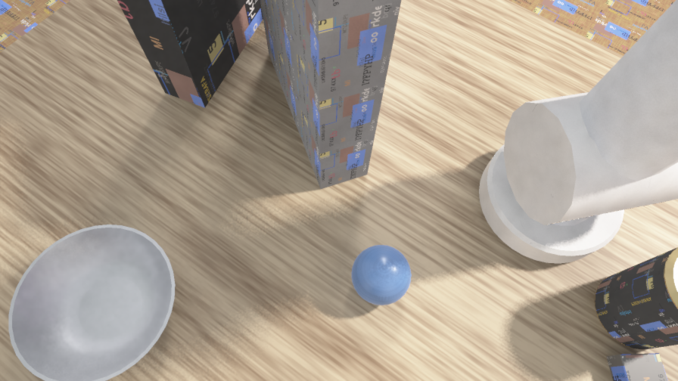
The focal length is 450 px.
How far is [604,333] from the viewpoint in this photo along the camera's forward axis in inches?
17.31

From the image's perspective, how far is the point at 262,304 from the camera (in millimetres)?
441

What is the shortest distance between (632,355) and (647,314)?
5.7cm

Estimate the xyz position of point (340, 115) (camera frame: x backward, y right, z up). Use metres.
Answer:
(-0.376, 0.002, 0.063)

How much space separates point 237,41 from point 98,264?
11.86 inches

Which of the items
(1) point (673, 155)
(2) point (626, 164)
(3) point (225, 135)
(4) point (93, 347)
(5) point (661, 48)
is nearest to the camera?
(5) point (661, 48)

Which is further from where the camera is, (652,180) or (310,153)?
(310,153)

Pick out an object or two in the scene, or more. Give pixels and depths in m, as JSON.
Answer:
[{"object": "ball", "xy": [380, 274], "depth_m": 0.400}, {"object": "bowl", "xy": [91, 305], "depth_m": 0.432}]

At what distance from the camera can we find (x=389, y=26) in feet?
0.986

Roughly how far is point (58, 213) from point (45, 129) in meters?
0.111

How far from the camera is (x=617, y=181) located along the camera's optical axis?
1.144ft

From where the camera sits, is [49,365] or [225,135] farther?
[225,135]

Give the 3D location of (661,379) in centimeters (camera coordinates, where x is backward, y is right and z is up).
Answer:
(-40.2, 28.9, -16.9)

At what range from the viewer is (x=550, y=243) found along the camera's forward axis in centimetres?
44.0

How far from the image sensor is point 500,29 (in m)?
0.603

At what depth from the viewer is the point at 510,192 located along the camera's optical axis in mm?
462

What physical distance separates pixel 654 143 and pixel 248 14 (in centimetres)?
45.0

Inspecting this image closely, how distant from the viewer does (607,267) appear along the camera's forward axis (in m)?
0.468
